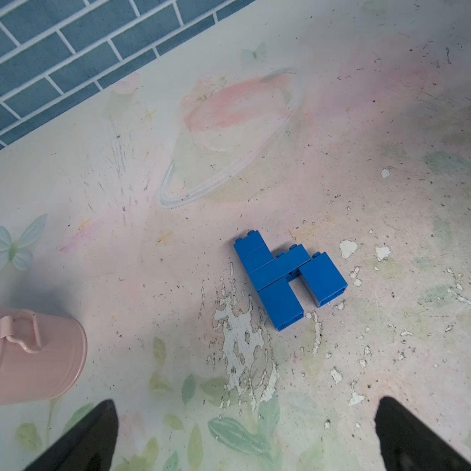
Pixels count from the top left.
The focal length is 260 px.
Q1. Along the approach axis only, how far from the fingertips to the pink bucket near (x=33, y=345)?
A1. 12.8 cm

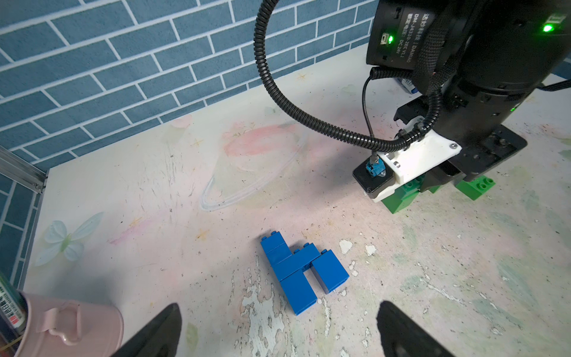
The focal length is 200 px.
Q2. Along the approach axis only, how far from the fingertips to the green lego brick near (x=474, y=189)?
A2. 20.8 cm

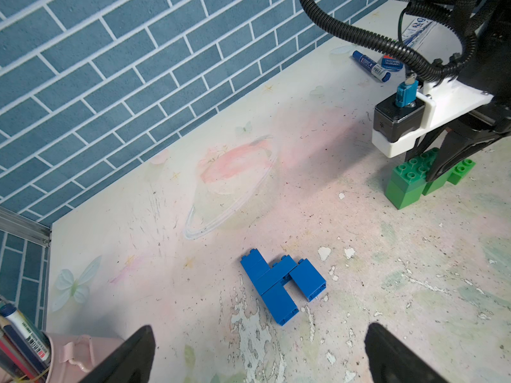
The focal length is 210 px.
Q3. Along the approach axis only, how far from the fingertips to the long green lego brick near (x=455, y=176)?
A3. 23.0 cm

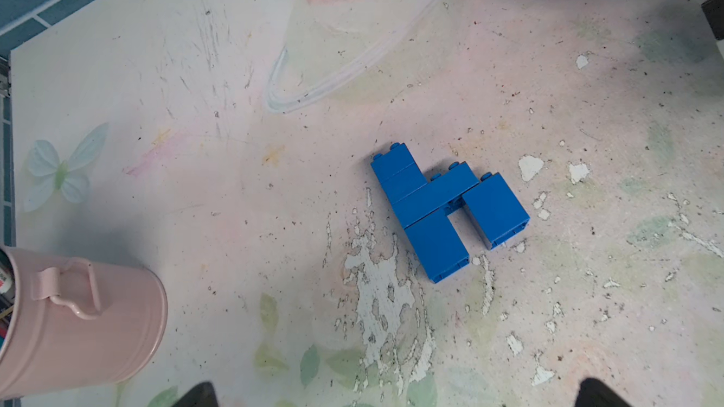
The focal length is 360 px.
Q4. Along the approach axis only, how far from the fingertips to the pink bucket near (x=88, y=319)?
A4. 11.7 cm

